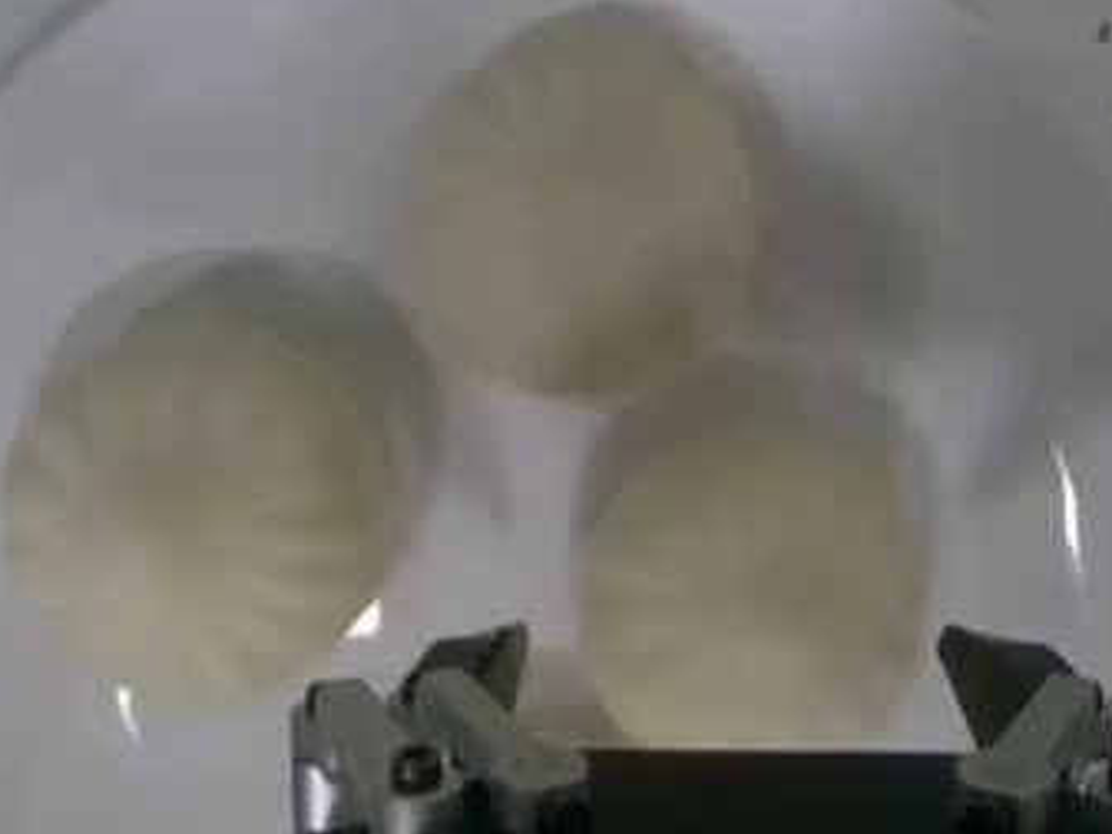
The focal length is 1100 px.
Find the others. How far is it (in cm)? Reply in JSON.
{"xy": [223, 468], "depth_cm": 22.2}
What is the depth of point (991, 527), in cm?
26.9
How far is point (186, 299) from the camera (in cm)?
24.7
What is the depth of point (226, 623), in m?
0.224
